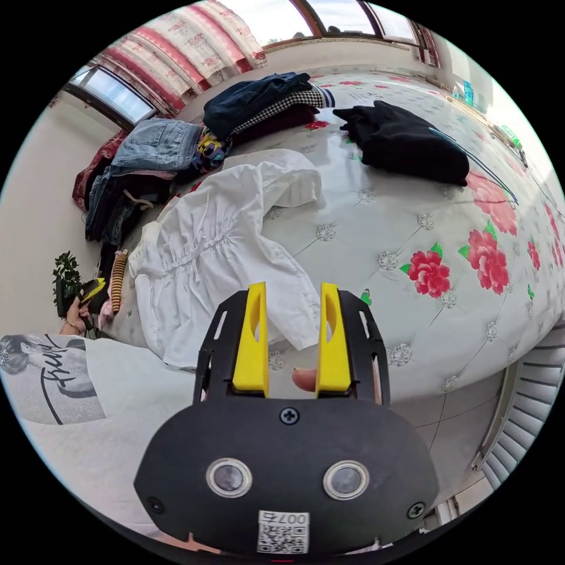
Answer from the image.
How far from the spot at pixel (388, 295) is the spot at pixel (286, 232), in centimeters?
21.5 centimeters
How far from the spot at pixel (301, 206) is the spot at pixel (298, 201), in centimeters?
1.3 centimeters
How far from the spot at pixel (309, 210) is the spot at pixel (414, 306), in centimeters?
25.5 centimeters
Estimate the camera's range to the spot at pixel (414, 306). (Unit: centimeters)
20.6 centimeters
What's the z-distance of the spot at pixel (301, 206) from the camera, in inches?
12.4 inches
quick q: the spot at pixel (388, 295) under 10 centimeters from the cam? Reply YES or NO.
NO
